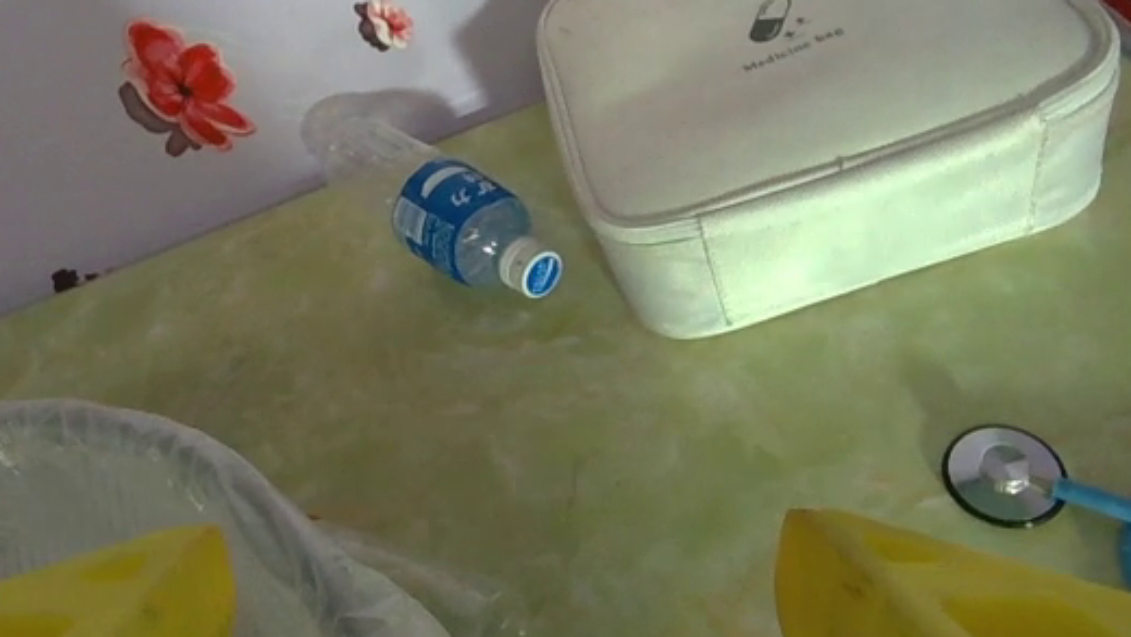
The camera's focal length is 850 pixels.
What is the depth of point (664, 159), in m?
0.42
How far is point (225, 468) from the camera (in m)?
0.15
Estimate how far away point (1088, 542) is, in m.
0.33
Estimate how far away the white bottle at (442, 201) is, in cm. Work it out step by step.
Real size ~ 6.3 cm
Endpoints: (412, 251), (466, 164)
Size in the image = sqrt((466 - 412)**2 + (251 - 164)**2) = 102 px
Depth = focal length * real size / size in the image = 850 * 6.3 / 102 = 52.5 cm
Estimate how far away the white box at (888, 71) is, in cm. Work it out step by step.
Real size ~ 25.8 cm
Endpoints: (568, 175), (1098, 4)
Size in the image = sqrt((1098 - 568)**2 + (175 - 4)**2) = 557 px
Depth = focal length * real size / size in the image = 850 * 25.8 / 557 = 39.4 cm
